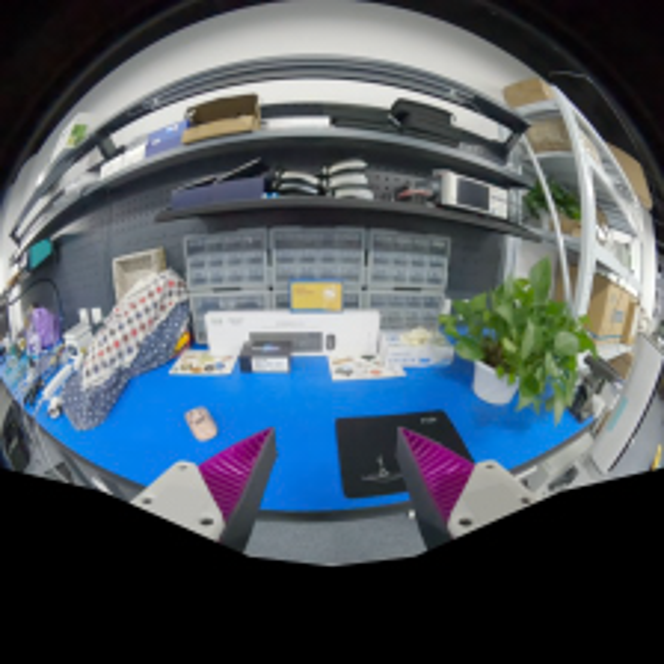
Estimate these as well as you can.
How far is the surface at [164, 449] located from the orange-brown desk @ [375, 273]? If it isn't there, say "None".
None
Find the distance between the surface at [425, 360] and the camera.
74.8 centimetres
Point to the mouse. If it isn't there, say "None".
[203, 425]
